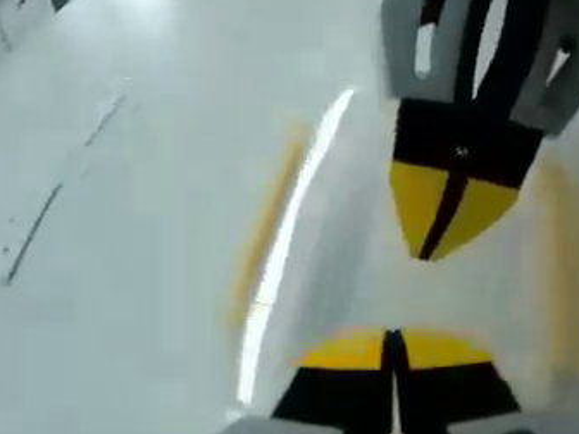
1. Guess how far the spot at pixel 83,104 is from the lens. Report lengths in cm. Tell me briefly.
I'd estimate 41.2 cm.
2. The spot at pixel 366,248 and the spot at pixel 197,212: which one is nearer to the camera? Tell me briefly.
The spot at pixel 366,248 is the nearer one.
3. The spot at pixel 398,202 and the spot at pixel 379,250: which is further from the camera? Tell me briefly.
The spot at pixel 379,250 is deeper.
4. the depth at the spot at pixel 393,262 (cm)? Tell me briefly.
Close to 22.7 cm.
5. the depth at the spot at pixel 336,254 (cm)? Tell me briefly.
23.9 cm or so.
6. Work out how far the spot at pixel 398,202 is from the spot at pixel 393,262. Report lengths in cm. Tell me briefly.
Best guess: 11.6 cm.
